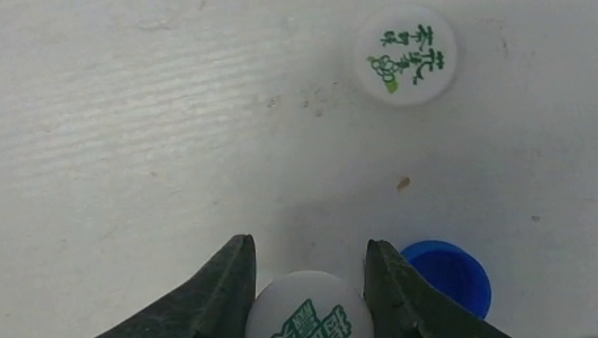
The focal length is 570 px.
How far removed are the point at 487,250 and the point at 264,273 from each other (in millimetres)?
69

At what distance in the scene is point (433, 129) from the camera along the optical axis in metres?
0.170

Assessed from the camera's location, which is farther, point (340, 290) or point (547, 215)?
point (547, 215)

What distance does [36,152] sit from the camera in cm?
17.4

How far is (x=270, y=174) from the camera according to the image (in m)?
0.173

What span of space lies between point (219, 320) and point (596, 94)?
5.30 inches

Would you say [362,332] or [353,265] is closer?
[362,332]

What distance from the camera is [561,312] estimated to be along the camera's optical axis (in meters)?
0.175

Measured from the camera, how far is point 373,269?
0.409ft

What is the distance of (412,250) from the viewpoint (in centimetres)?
16.9

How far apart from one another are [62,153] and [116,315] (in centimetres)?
5.3

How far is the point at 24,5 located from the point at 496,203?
0.152 m

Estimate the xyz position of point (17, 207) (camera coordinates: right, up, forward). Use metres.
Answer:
(-0.086, -0.012, 0.176)

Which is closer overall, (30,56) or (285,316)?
(285,316)

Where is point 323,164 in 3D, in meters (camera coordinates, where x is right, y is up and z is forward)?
(0.008, 0.001, 0.172)

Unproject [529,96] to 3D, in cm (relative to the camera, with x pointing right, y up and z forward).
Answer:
(6.9, 2.2, 16.8)

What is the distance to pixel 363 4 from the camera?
0.166 metres

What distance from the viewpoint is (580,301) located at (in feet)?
0.572

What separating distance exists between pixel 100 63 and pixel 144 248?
5.7 cm

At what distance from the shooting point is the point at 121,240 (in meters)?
0.176

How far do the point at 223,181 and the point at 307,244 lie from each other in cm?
3.2
